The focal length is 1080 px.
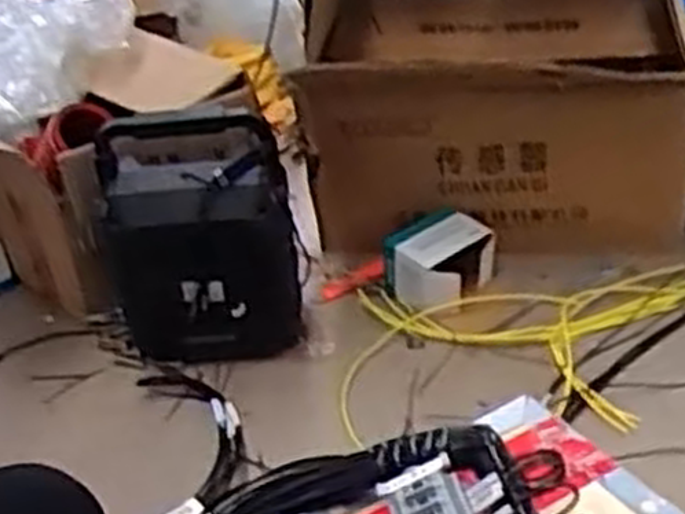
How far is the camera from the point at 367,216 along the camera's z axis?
1.597 metres

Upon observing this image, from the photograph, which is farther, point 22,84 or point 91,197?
point 22,84

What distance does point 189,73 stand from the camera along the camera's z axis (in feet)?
5.318

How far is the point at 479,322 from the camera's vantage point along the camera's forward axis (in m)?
1.455

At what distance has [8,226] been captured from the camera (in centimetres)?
157.5

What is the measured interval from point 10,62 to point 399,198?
60.0 cm

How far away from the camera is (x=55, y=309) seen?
1567mm

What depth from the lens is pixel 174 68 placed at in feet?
5.387

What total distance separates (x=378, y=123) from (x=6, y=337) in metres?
0.617

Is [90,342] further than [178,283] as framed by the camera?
Yes

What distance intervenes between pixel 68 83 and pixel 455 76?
1.828 ft

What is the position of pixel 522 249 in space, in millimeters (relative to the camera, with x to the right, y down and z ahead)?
(260, -10, 1588)

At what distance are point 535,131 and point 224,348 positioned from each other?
0.499 meters

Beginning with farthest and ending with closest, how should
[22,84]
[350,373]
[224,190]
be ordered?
[22,84]
[350,373]
[224,190]

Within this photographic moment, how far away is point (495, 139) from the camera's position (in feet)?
4.827

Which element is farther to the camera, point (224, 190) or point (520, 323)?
point (520, 323)

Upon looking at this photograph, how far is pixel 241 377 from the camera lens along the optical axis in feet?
4.667

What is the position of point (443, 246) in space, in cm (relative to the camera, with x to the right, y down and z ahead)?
(13.9, -1.4, 150.1)

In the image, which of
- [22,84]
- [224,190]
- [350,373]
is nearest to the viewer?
[224,190]

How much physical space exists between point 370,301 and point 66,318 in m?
0.444

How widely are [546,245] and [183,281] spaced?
0.544 metres

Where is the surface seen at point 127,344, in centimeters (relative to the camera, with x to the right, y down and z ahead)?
(-29.9, 12.1, 149.1)

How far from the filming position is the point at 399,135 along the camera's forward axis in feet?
4.867
